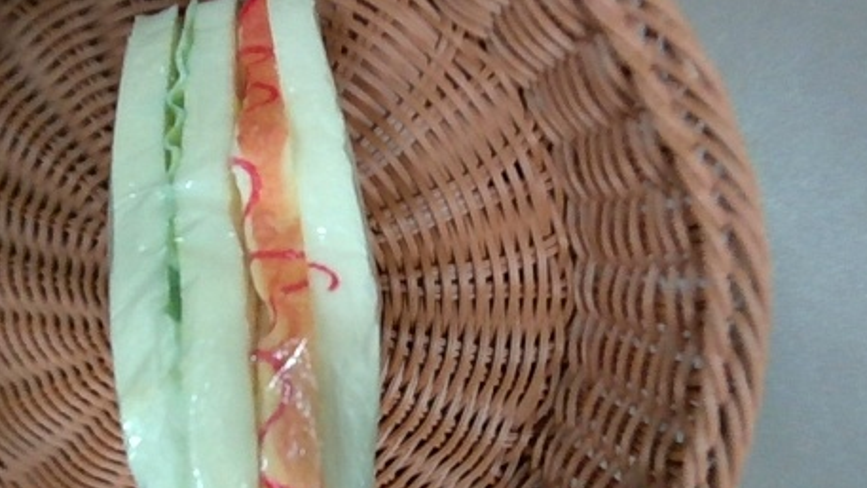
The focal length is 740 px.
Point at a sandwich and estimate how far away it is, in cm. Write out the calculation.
Pixel: (245, 297)
Edges: (110, 303), (378, 303)
Apparent size = 378 - 110 = 268 px
Actual size: about 5.0 cm
Depth = focal length * actual size / apparent size = 740 * 5.0 / 268 = 13.8 cm
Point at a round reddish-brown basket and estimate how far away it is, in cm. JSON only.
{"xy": [547, 202], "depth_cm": 21.6}
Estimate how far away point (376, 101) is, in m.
0.212
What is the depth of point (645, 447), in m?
0.193
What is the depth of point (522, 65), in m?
0.201
